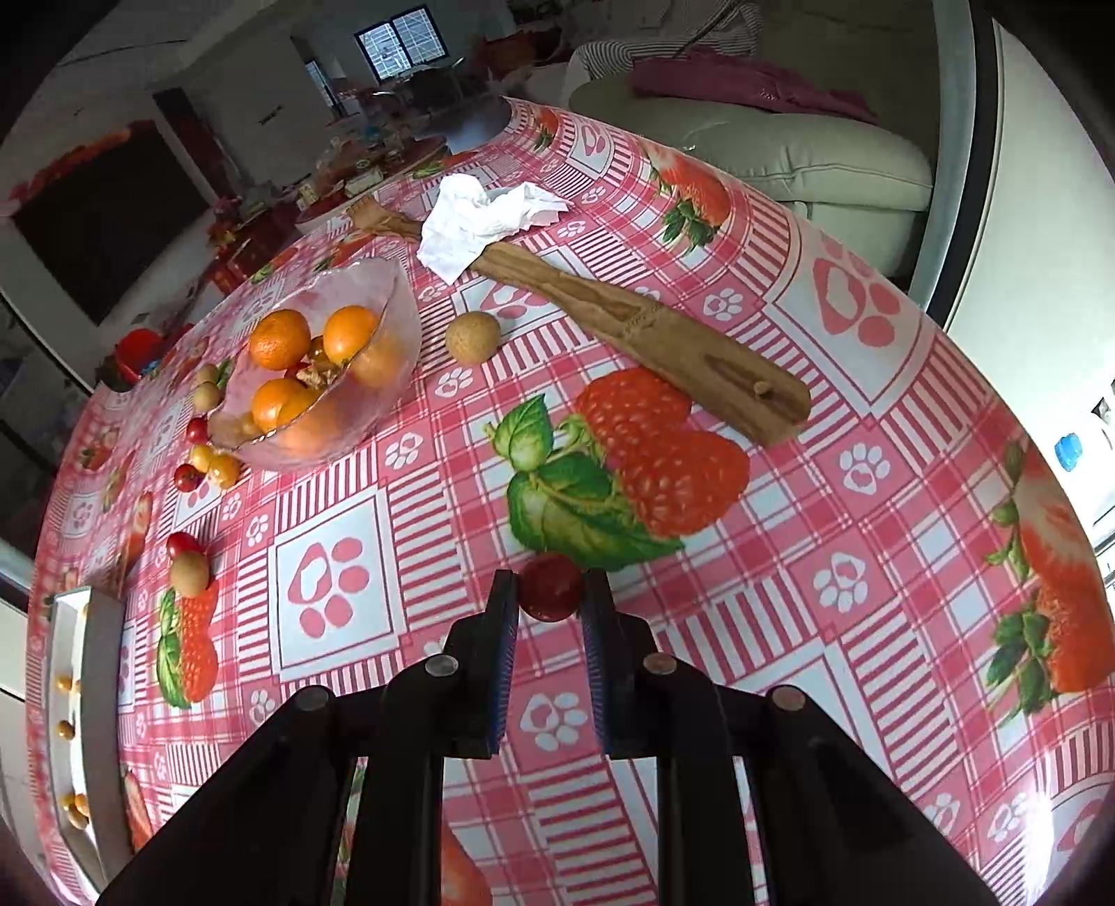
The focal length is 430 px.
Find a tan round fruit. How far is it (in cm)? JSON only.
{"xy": [472, 336], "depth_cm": 18.2}
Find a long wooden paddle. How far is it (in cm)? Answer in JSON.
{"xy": [627, 327], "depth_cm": 17.0}
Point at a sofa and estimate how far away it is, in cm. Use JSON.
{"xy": [766, 146], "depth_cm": 38.7}
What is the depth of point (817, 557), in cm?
11.3
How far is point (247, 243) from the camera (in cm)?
223.0
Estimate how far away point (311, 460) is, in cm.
17.2
